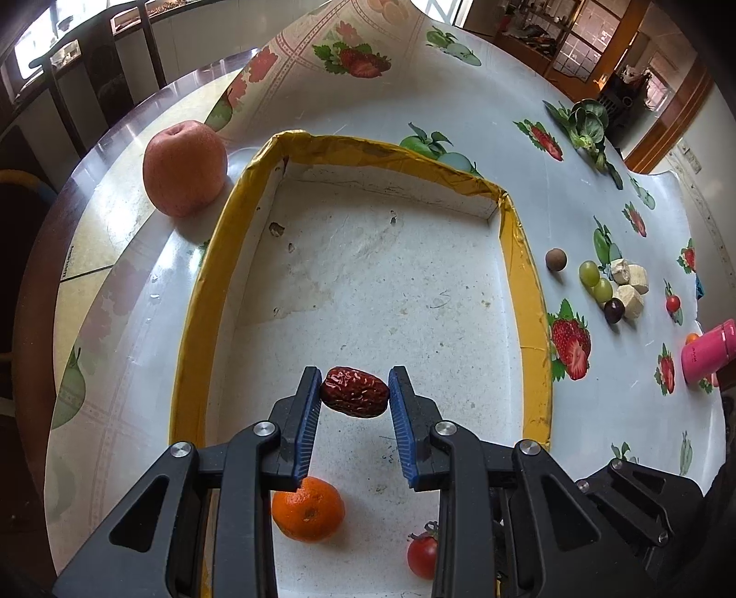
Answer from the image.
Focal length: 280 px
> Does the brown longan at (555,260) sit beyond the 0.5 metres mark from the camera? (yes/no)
No.
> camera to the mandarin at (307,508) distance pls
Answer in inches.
Approximately 4.0 inches.
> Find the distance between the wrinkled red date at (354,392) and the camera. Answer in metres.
Approximately 0.109 metres.
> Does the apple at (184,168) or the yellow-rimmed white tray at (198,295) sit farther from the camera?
The apple.
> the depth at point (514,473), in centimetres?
Approximately 5.9 centimetres.
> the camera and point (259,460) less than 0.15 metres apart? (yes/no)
Yes.
